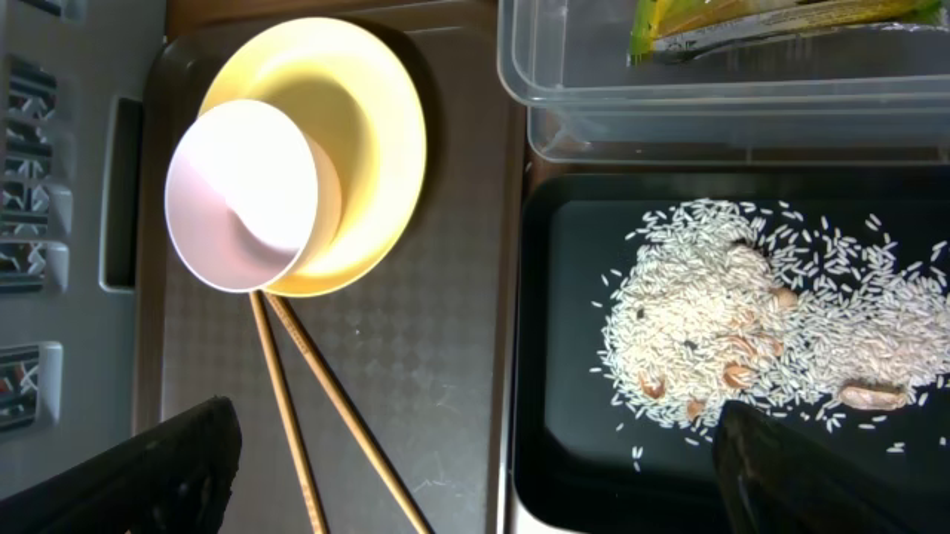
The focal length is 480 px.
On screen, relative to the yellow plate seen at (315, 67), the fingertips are lower.
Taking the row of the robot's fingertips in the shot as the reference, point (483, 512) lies below it.
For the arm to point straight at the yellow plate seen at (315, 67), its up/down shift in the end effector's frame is 5.8 centimetres up.
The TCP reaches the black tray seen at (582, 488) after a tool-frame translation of 6.5 centimetres right, 16.6 centimetres down and 13.0 centimetres forward.
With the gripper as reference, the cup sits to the left.
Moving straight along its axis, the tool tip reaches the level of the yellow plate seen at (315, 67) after 28.7 centimetres.
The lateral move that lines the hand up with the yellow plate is 11.0 centimetres left.
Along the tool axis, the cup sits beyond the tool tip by 26.7 centimetres.
